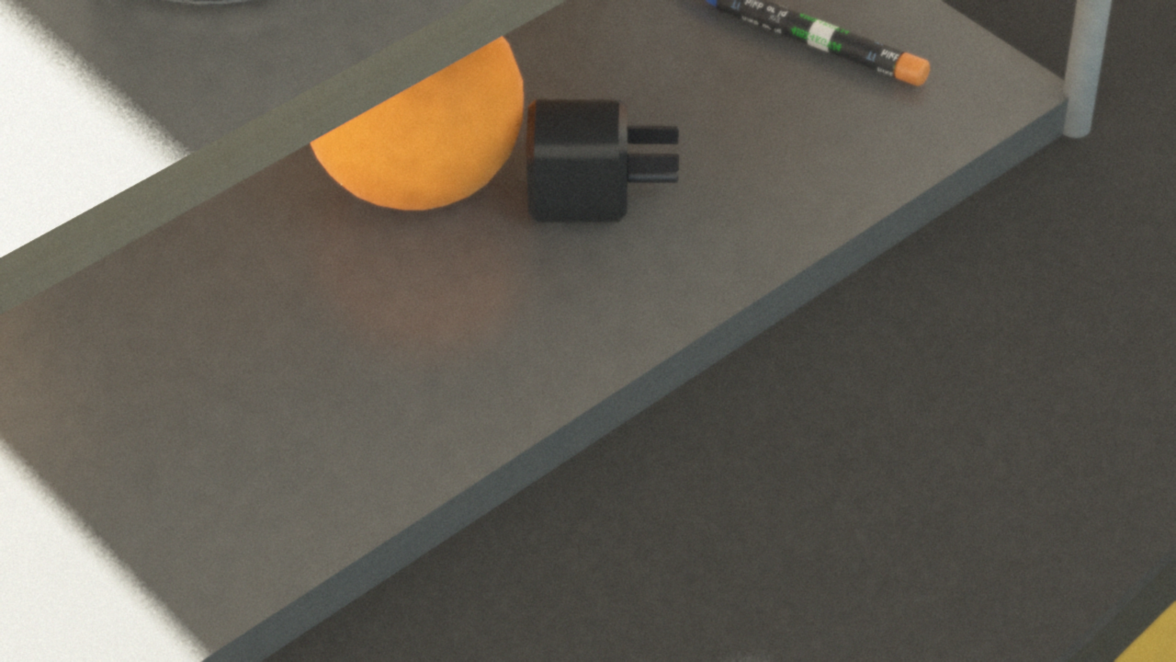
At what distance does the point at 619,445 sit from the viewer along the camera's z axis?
0.794m

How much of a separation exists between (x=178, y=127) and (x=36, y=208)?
3.9 centimetres

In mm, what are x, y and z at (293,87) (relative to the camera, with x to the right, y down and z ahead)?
(-68, -56, 623)

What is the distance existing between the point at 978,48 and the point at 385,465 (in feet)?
0.859

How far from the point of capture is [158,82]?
2.051ft

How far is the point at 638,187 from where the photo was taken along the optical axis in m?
0.849

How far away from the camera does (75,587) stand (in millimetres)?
739

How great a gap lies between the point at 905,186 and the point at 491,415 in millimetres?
160

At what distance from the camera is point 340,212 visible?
842 mm

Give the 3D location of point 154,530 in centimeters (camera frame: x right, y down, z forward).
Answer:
(-12.1, 5.6, 75.2)

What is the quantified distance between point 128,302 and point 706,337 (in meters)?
0.175

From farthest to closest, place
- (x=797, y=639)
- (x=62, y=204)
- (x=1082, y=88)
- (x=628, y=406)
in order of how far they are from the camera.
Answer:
(x=1082, y=88) > (x=628, y=406) > (x=797, y=639) > (x=62, y=204)

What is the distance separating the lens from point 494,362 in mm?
796

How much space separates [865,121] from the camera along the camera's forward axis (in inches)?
34.22

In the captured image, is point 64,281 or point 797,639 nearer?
point 797,639

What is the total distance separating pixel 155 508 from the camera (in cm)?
75.8

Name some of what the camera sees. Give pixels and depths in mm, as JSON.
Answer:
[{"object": "plug", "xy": [590, 159], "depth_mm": 813}]

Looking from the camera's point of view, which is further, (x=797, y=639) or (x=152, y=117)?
(x=797, y=639)
